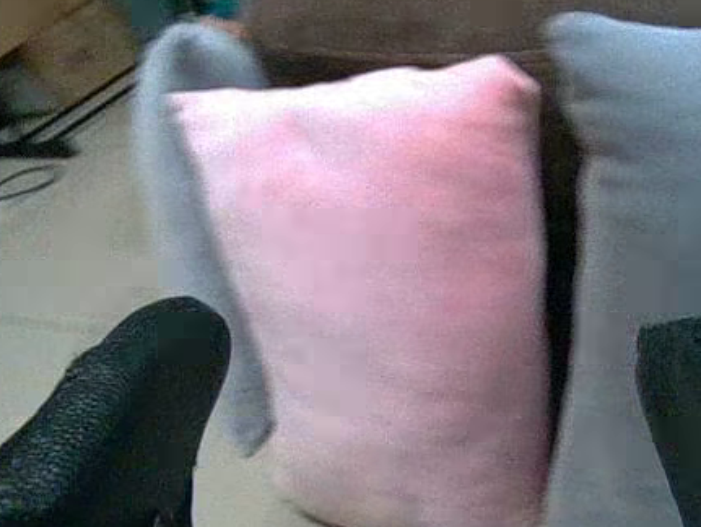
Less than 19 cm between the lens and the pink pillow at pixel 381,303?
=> no
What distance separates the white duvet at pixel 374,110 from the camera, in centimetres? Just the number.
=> not in the image
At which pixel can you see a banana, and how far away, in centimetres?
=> no banana in view
